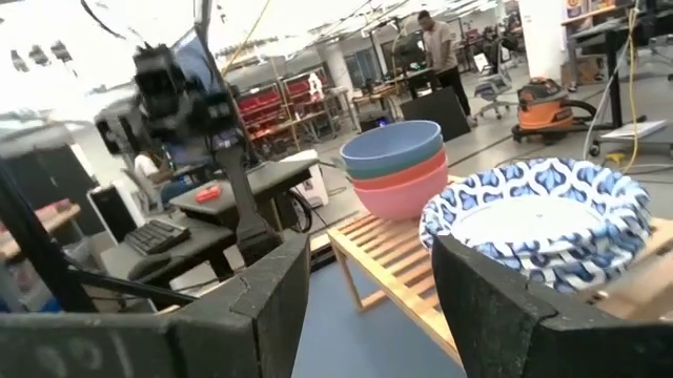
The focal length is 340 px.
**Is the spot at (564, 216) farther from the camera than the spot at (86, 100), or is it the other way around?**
Given the spot at (564, 216) and the spot at (86, 100), the farther one from the lens is the spot at (86, 100).

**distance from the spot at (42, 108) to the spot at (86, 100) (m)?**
The distance from the spot at (42, 108) to the spot at (86, 100) is 0.46 m.

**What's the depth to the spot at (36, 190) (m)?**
The camera sees the spot at (36, 190) at a depth of 3.35 m.

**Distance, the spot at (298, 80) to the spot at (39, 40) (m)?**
Measured point to point, the spot at (298, 80) and the spot at (39, 40) are 3.07 m apart.

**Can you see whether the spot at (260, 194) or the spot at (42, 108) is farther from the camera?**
From the camera's viewpoint, the farther of the spot at (260, 194) and the spot at (42, 108) is the spot at (42, 108).

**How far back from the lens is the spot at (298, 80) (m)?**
From where the picture was taken, the spot at (298, 80) is about 5.08 m away.

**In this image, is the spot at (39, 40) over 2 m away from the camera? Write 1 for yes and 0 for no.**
1

